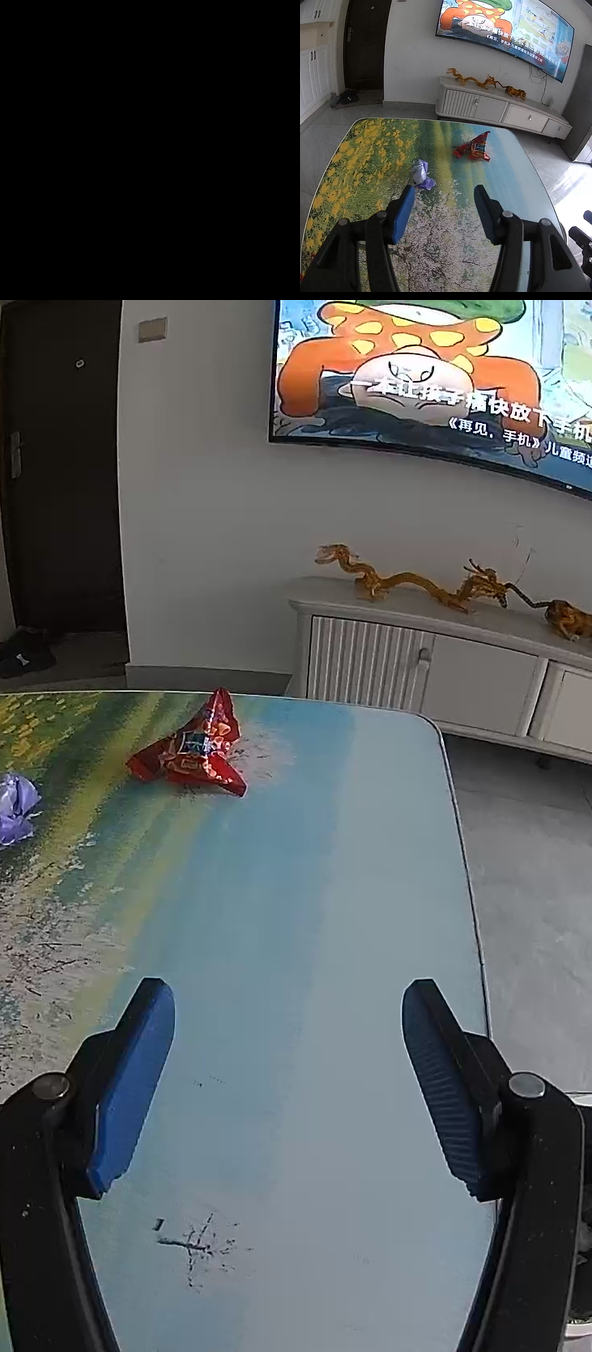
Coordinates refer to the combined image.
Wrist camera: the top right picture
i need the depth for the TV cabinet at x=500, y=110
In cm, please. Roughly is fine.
about 119 centimeters
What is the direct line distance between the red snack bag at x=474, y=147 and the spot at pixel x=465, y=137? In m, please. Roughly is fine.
about 0.09 meters
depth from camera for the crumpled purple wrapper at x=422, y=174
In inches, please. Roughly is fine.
about 10 inches
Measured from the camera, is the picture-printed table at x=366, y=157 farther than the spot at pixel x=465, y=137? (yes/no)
no
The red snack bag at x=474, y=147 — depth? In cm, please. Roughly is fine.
about 33 centimeters
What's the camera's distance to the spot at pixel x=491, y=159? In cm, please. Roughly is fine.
about 36 centimeters
